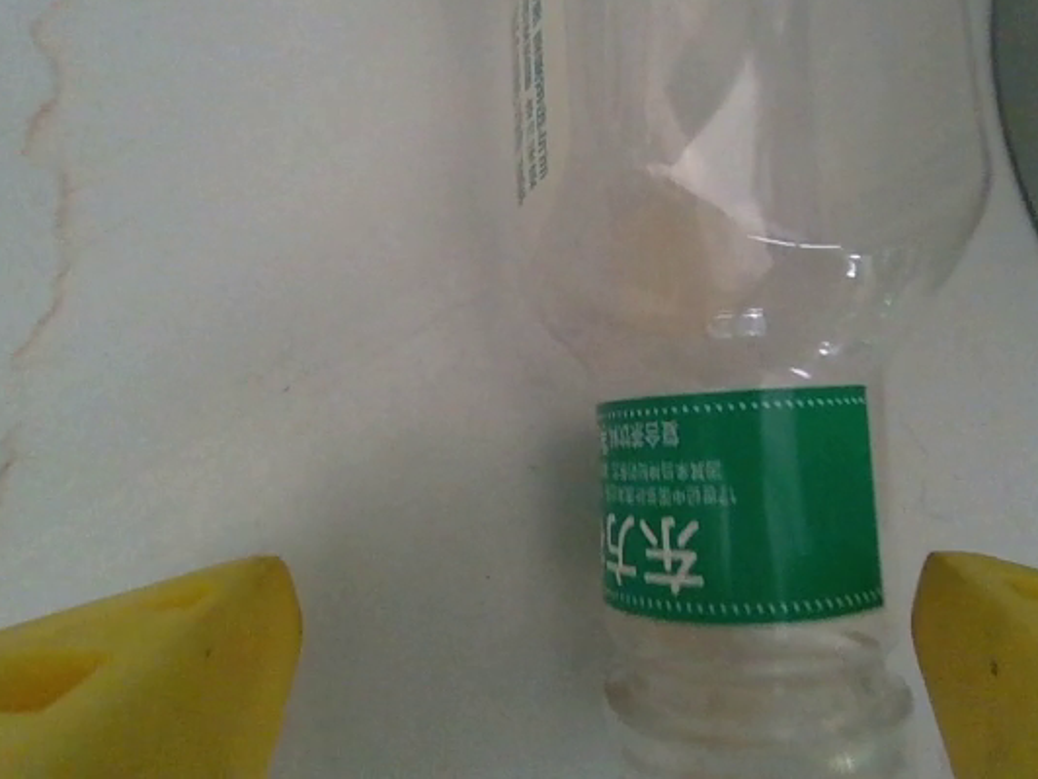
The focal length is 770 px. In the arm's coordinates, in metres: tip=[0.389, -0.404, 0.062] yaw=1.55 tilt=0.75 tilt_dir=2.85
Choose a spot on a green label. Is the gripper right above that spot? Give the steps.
Green label: at (740, 516)
Going straight down, the gripper lands at: (599, 593)
Offset right in the image ≈ 0.014 m
Offset up in the image ≈ 0.009 m
Image right, in the arm's axes = (cos(yaw), sin(yaw)) = (cos(1.55), sin(1.55)) = (0.021, 1.000)
Image up, in the arm's axes = (-sin(yaw), cos(yaw)) = (-1.000, 0.021)
Move = offset right × image right + offset up × image up = 0.014 × (0.021, 1.000) + 0.009 × (-1.000, 0.021) = (-0.009, 0.014) m
Goal = tip + move = (0.389, -0.404) + (-0.009, 0.014) = (0.380, -0.390) m
Distance to move = √((-0.009)² + 0.014²) = 0.017 m
Lined up (within 0.02 m)? 0.017 < 0.02, so yes
